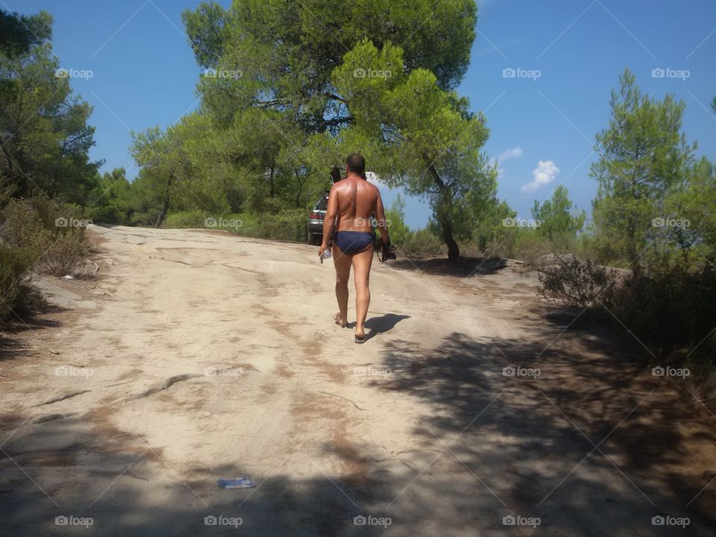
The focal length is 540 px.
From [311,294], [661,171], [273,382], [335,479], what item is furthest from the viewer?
[661,171]

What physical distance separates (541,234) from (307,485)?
15125 mm

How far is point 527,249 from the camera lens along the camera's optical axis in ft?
47.5

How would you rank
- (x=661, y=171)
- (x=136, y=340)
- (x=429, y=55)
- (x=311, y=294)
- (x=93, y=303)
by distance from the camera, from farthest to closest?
(x=429, y=55)
(x=661, y=171)
(x=311, y=294)
(x=93, y=303)
(x=136, y=340)

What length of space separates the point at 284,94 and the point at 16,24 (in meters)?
7.26

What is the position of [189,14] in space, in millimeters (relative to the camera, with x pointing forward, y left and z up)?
(27203, 8479, 12746)

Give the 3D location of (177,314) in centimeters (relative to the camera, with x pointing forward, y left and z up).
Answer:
(681, 226, -58)

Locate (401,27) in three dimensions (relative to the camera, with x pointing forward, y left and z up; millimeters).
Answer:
(14438, -1162, 6407)

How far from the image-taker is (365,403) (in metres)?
4.18

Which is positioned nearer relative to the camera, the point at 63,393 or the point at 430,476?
the point at 430,476

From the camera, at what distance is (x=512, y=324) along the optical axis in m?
7.64

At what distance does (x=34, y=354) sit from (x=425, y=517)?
407cm

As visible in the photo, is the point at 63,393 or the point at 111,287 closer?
the point at 63,393

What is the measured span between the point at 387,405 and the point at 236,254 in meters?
8.07

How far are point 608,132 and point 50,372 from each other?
511 inches

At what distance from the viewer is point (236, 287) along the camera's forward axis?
8.45 m

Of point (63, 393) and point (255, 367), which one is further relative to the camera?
point (255, 367)

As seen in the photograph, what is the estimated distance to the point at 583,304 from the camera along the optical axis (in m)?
7.84

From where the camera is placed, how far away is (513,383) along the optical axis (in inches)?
191

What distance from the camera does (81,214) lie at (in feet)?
37.2

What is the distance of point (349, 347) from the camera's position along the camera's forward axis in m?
5.83

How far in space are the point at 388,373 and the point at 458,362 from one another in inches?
34.8

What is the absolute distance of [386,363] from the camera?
5.33m
